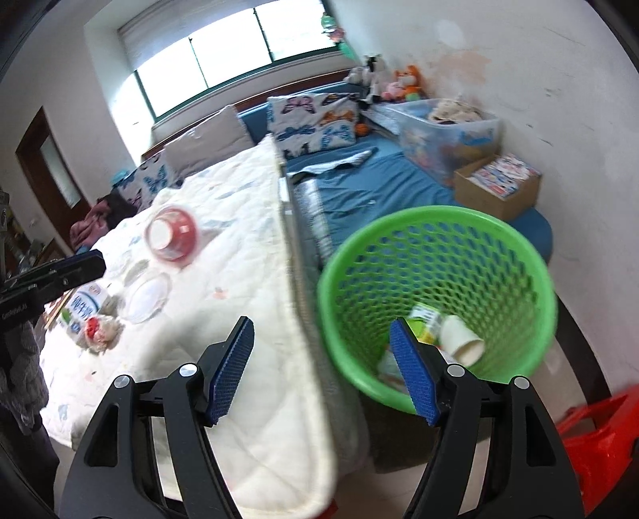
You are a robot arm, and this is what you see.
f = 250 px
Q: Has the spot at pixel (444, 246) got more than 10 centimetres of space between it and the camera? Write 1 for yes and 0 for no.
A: 1
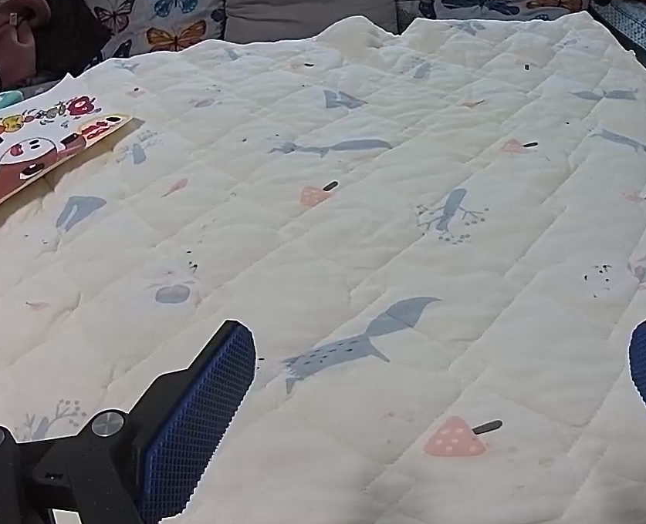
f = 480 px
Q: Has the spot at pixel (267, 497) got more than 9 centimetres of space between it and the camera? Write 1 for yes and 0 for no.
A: 1
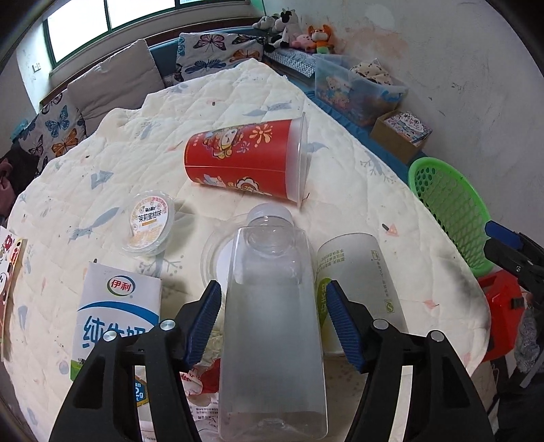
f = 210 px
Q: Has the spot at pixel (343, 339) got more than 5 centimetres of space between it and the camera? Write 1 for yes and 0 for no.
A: 1
